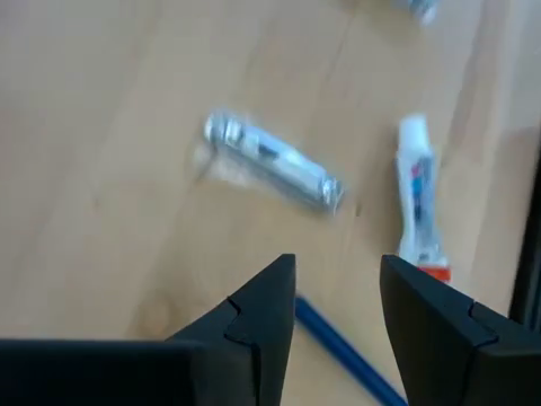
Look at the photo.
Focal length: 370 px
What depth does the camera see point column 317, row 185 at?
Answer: 18.9 cm.
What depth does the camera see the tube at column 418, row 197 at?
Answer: 20.1 cm.
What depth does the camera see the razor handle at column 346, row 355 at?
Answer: 18.8 cm.
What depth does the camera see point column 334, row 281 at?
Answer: 20.0 cm.
